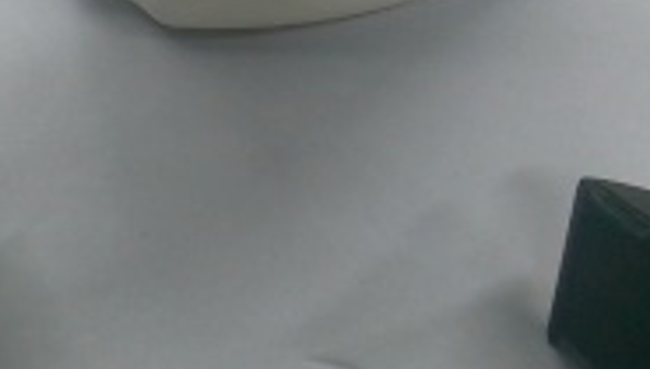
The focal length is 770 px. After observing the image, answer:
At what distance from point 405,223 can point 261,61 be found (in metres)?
0.034

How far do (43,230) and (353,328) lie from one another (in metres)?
0.045

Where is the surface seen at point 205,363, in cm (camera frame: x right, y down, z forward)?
(-1.6, 2.4, 9.9)

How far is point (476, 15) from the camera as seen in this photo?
0.435 feet

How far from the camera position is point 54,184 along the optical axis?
0.107m

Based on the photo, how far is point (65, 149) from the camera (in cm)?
11.0

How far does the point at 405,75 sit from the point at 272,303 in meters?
0.044

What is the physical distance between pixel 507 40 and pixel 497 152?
0.021 metres

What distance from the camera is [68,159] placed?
109mm

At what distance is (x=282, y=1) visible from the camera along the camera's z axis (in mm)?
114

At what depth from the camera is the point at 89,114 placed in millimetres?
113

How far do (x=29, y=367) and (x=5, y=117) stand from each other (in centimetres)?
3.9

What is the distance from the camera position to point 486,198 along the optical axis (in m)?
0.117

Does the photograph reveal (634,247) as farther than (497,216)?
No

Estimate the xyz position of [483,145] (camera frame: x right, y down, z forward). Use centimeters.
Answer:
(2.3, -0.6, 12.1)

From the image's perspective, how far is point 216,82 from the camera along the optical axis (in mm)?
119

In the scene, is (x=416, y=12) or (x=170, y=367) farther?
(x=416, y=12)

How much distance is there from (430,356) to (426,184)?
26 millimetres

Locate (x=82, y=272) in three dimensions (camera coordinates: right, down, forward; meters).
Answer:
(-0.034, 0.012, 0.102)

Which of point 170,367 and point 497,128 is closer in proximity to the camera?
point 170,367

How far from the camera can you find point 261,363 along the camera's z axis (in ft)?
0.330

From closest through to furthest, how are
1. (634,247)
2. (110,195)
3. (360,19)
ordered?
(634,247) < (110,195) < (360,19)

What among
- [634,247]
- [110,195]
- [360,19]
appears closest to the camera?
[634,247]
